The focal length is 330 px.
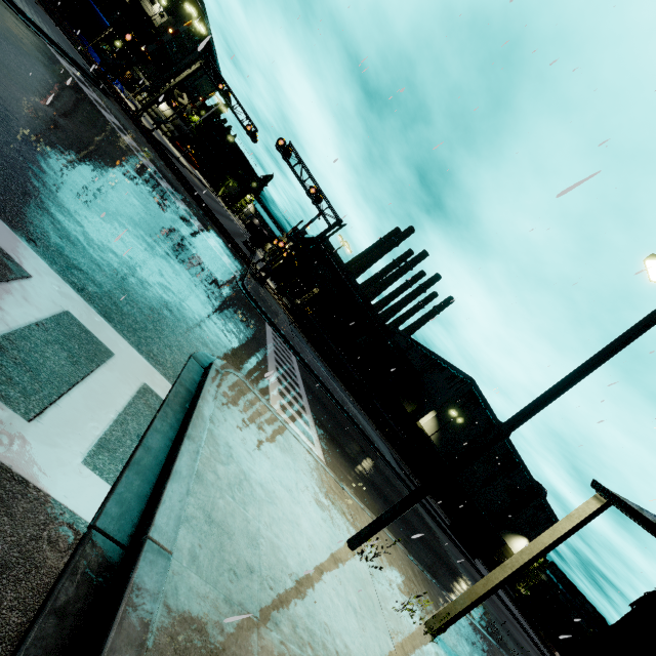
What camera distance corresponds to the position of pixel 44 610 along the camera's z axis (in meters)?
2.20

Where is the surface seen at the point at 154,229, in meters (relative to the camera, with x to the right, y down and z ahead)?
(-5.91, -3.37, 11.16)

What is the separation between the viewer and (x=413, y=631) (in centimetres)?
700

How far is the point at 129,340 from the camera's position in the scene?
536 centimetres

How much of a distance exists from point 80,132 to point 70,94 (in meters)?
4.44

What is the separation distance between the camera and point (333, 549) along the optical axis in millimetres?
6230

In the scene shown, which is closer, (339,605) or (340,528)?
(339,605)

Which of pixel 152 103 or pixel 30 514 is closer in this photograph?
pixel 30 514

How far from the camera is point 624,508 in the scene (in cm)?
732

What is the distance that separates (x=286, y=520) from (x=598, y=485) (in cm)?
768

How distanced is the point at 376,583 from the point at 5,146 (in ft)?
36.8

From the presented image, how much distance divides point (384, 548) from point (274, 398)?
528 centimetres

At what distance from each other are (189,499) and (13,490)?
1.63 m

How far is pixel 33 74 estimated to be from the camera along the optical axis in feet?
35.0

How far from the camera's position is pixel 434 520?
27.6 m

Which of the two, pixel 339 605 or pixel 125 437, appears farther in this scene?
pixel 339 605

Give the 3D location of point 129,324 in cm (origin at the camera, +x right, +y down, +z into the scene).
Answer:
(-344, -6, 570)

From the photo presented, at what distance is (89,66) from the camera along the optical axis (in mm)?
23484

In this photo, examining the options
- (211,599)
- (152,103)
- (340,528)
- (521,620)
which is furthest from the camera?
(521,620)

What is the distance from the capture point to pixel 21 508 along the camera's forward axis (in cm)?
252

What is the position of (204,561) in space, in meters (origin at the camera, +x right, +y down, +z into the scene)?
(-1.27, 2.40, 3.37)

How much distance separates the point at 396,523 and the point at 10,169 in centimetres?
1620

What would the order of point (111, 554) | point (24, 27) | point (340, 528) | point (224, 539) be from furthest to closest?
point (24, 27)
point (340, 528)
point (224, 539)
point (111, 554)
